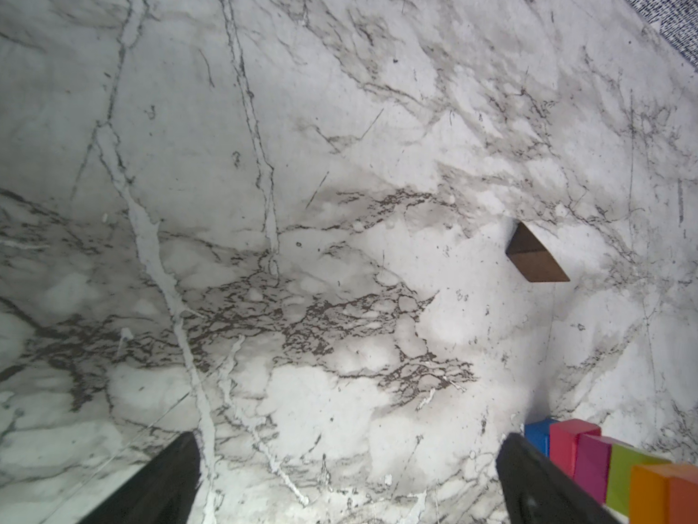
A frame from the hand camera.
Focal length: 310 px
Hit the red block @ (570,429) sideways toward the farthest side edge of the frame. Which way is that, left or right?
Answer:
Left
If only the right half of the picture were kept, would the dark brown block @ (530,258) be cropped out?
Answer:
No
